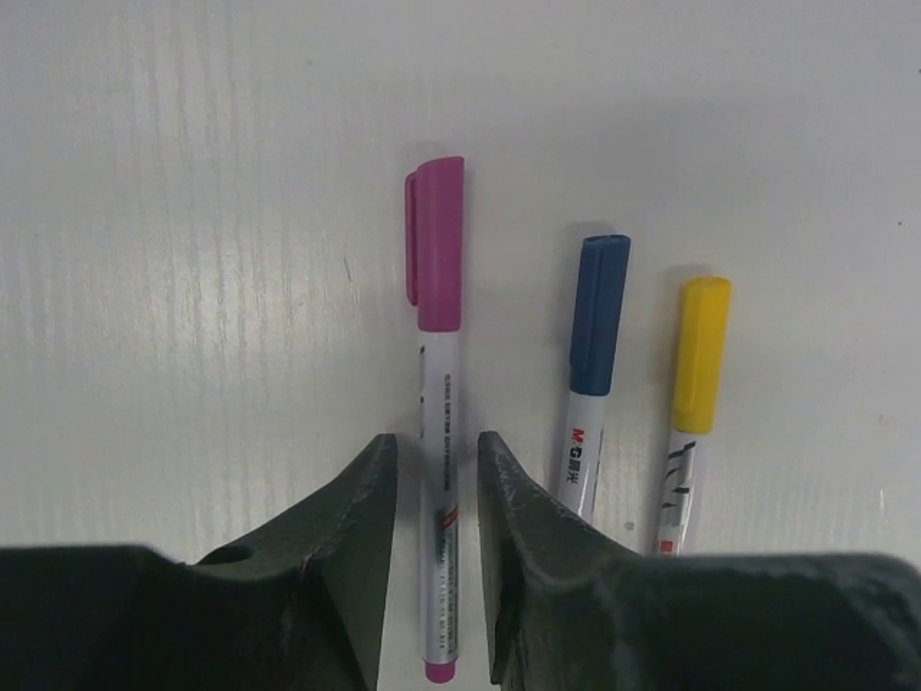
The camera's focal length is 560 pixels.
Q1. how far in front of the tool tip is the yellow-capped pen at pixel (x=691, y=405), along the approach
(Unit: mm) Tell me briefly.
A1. Close to 8 mm.

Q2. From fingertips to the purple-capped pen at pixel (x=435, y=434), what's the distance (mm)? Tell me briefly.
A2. The gap is 3 mm.

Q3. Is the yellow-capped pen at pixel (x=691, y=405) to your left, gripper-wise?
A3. no

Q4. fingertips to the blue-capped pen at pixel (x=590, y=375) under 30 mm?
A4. no

